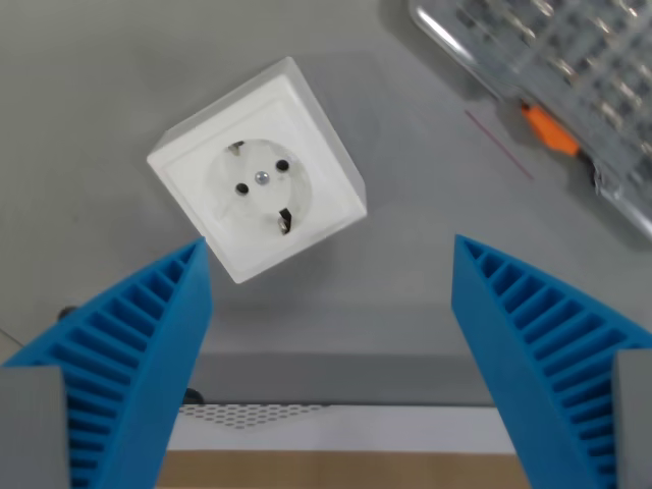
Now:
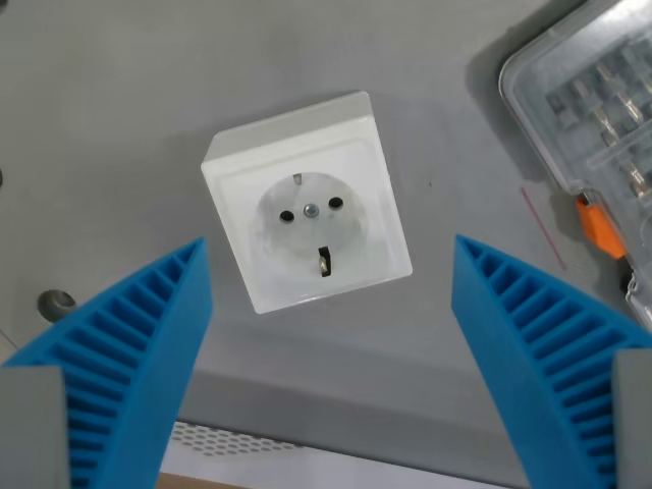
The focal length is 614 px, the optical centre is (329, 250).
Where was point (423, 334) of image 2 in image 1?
[412, 273]
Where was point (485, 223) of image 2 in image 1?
[440, 153]
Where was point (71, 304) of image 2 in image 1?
hidden
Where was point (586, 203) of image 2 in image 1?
[527, 108]
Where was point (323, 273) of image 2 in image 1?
[283, 232]
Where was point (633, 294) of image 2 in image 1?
[602, 188]
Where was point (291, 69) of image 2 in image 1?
[217, 53]
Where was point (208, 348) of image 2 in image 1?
[218, 332]
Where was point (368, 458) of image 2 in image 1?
[395, 404]
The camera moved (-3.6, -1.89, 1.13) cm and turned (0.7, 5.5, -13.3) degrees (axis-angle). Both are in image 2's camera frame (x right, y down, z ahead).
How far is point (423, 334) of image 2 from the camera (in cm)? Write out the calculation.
In image 1: (412, 273)
Lens distortion: small
Without the rotation = (412, 273) rotated by (-0.7, -5.5, 13.3) degrees = (345, 292)
Shift in x = 345 - 423 = -78 px
Pixels from centre = 345 - 329 = 16 px
Depth = (focal length · move right - pixels from centre · move ahead) / shift = (614 · (-3.6) - 16 · 1.13) / (-78) = (-2210.4 - 18.08) / (-78) = -2228.48 / (-78) = 28.6 cm
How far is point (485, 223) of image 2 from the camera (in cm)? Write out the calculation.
In image 1: (440, 153)
Lens distortion: small
Without the rotation = (440, 153) rotated by (-0.7, -5.5, 13.3) degrees = (398, 183)
Shift in x = 398 - 485 = -87 px
Pixels from centre = 398 - 329 = 69 px
Depth = (focal length · move right - pixels from centre · move ahead) / shift = (614 · (-3.6) - 69 · 1.13) / (-87) = (-2210.4 - 77.97) / (-87) = -2288.37 / (-87) = 26.3 cm
